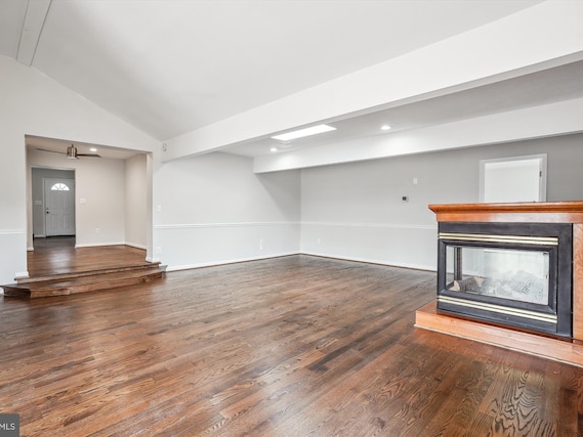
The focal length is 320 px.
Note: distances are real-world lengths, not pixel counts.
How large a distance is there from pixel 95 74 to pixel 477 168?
6.05 metres

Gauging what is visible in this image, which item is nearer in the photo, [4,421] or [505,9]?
[4,421]

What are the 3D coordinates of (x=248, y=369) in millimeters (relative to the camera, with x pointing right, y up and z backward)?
(-315, -1097, -2273)

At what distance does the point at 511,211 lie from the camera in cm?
281

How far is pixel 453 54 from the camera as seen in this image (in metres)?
2.41

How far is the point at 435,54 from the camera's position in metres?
2.49

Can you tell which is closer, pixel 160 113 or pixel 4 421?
pixel 4 421

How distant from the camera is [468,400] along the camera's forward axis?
6.45 feet

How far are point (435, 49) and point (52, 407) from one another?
11.6 feet

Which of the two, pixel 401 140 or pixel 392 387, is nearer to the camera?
pixel 392 387

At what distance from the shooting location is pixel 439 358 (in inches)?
99.3

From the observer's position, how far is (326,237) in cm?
794

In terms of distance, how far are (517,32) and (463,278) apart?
2077mm

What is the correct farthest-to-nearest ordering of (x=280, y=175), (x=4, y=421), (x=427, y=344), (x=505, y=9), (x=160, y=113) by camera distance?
1. (x=280, y=175)
2. (x=160, y=113)
3. (x=427, y=344)
4. (x=505, y=9)
5. (x=4, y=421)

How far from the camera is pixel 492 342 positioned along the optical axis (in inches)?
111

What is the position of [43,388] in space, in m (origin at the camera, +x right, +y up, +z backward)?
(-1.59, -1.09, -1.95)

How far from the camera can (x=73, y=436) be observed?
154 centimetres

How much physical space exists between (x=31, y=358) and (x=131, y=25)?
10.2ft

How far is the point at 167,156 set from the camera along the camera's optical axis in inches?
219

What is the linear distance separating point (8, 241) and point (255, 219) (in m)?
4.51

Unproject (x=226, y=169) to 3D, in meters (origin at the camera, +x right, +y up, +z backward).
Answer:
(-1.43, 1.08, -6.88)

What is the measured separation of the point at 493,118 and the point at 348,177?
3.36 m

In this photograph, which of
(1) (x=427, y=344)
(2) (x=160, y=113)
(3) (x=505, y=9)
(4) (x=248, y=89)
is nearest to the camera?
(3) (x=505, y=9)
